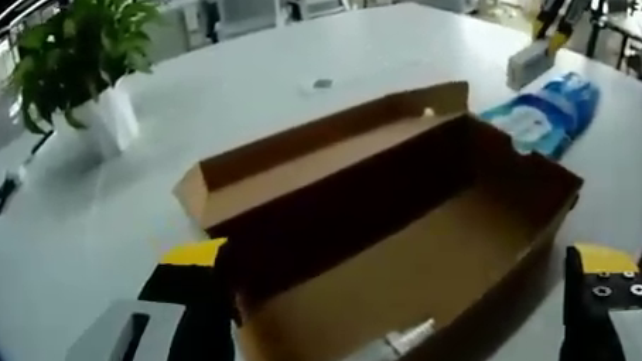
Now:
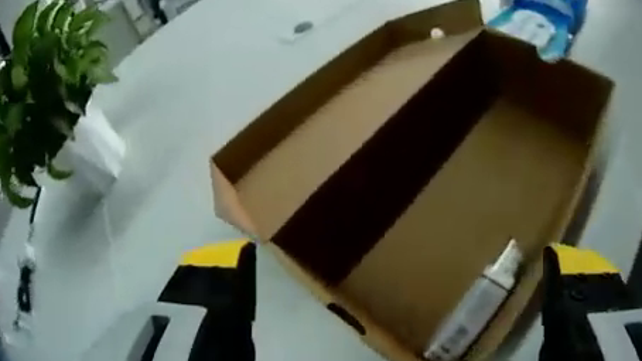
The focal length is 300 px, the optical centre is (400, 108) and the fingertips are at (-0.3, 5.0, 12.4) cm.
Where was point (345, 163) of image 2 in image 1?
[290, 193]
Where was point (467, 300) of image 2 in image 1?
[359, 356]
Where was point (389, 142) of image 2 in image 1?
[343, 191]
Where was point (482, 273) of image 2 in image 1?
[385, 337]
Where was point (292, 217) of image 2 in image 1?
[227, 220]
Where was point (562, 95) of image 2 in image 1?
[531, 188]
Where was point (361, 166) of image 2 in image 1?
[308, 204]
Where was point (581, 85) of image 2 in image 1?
[551, 179]
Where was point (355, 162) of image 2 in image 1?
[301, 196]
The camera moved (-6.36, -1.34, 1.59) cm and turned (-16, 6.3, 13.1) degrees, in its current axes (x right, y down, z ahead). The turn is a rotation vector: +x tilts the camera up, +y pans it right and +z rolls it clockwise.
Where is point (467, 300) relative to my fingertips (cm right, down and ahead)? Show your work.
Match in image 1: (359, 356)
Lens distortion: too large to triangulate
Estimated depth ~ 18.6 cm
Right of the camera ~ 5.0 cm
Down from the camera ~ 14.3 cm
From the fingertips = (right, down, depth) - fingertips = (5.0, 14.3, 18.6) - (-0.3, 5.0, 12.4) = (5.3, 9.3, 6.2) cm
Between the fingers? no
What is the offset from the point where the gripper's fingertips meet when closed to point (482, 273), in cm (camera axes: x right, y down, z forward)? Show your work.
Match in image 1: (385, 337)
Lens distortion: large, but it has little effect on this depth
Without the rotation = (385, 337) rotated by (16, -6.3, -13.1) degrees = (393, 228)
Disparity in x = 393 - 482 = -89 px
Pixels from centre = 393 - 400 = -7 px
Depth = (focal length * move right - pixels from centre * move ahead) / disparity = (300 * (-6.36) - (-7) * 1.59) / (-89) = (-1908 - (-11.13)) / (-89) = -1896.87 / (-89) = 21.3 cm
Right of the camera ~ 6.7 cm
Down from the camera ~ 13.5 cm
From the fingertips = (right, down, depth) - fingertips = (6.7, 13.5, 21.3) - (-0.3, 5.0, 12.4) = (7.0, 8.5, 8.9) cm
Between the fingers? no
